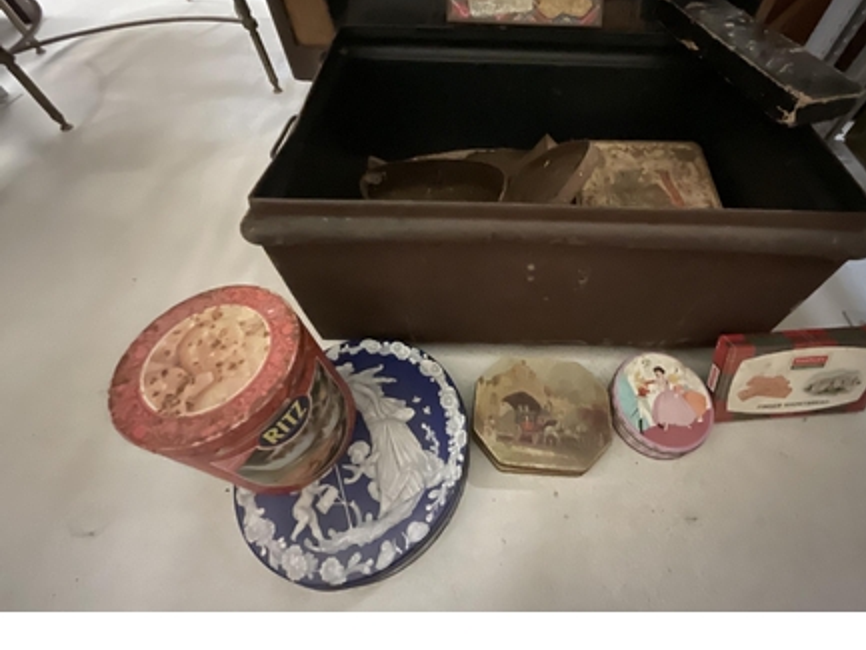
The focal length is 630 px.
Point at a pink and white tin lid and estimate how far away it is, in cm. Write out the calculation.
Position in the image: (661, 407)
Endpoints: (627, 361), (695, 449)
Size in pixels = √((695 - 627)² + (449 - 361)²) = 111 px
Real size ≈ 11.8 cm
Depth = focal length · real size / size in pixels = 630 · 11.8 / 111 = 67.0 cm
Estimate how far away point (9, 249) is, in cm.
84.5
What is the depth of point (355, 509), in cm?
58.6
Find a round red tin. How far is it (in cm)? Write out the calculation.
Position in the image: (235, 393)
Endpoints: (125, 355), (351, 433)
Size in pixels = √((351 - 125)² + (433 - 355)²) = 239 px
Real size ≈ 18.0 cm
Depth = focal length · real size / size in pixels = 630 · 18.0 / 239 = 47.4 cm
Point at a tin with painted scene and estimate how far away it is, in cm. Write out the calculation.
Position in the image: (543, 417)
Endpoints: (477, 403), (611, 431)
Size in pixels = √((611 - 477)² + (431 - 403)²) = 137 px
Real size ≈ 14.5 cm
Depth = focal length · real size / size in pixels = 630 · 14.5 / 137 = 66.7 cm
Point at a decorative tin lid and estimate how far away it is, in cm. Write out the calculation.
Position in the image: (371, 477)
Endpoints: (299, 583), (443, 371)
Size in pixels = √((443 - 299)² + (583 - 371)²) = 256 px
Real size ≈ 24.3 cm
Depth = focal length · real size / size in pixels = 630 · 24.3 / 256 = 59.8 cm
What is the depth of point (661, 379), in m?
0.679
